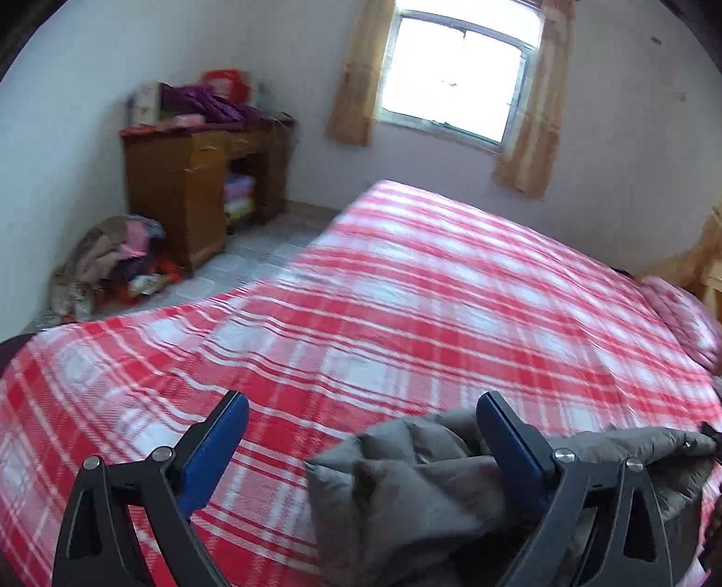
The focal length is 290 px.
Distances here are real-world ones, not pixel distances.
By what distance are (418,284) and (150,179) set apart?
1.428m

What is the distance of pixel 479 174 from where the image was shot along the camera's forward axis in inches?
71.95

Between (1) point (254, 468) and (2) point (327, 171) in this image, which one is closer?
(1) point (254, 468)

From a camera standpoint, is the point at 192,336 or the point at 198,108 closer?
the point at 192,336

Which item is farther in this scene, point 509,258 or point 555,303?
point 509,258

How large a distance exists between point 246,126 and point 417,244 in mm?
1342

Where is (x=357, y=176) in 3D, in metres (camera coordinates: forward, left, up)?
(2.024, 0.030, 0.875)

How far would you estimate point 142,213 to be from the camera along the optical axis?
119.2 cm

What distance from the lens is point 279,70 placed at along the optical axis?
1671 mm

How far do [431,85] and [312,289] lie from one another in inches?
80.32

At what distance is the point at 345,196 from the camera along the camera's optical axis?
2.115 m

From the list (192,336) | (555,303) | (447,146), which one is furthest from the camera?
(447,146)

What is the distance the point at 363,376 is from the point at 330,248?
0.315 m

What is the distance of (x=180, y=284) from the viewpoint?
4.063 ft

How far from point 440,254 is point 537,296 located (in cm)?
25.4

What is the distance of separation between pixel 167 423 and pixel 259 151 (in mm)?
1792

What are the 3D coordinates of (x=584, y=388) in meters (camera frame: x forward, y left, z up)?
(0.344, -0.364, -0.147)

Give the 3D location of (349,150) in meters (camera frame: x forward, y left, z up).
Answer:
(1.935, 0.082, 1.055)

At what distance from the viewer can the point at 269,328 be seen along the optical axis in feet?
1.124

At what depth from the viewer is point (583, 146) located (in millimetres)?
1461

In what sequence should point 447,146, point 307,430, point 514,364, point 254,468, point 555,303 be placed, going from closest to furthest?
point 254,468
point 307,430
point 514,364
point 555,303
point 447,146

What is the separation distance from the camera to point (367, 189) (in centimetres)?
205.8

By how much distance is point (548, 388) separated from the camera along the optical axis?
334mm
